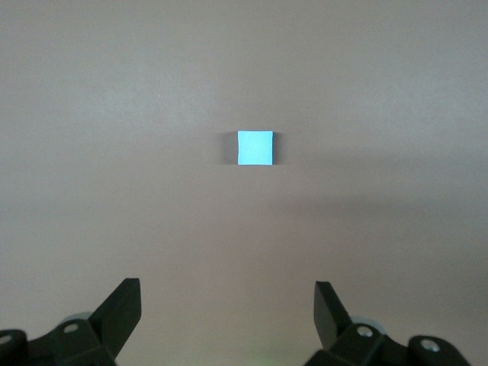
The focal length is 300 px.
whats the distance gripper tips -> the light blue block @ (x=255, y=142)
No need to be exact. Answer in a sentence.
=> The distance from the fingertips to the light blue block @ (x=255, y=142) is 0.38 meters.
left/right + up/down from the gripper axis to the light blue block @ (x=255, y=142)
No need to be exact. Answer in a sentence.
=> To line the gripper up with the light blue block @ (x=255, y=142) in its own frame, it should move 0.02 meters to the right and 0.11 meters up.
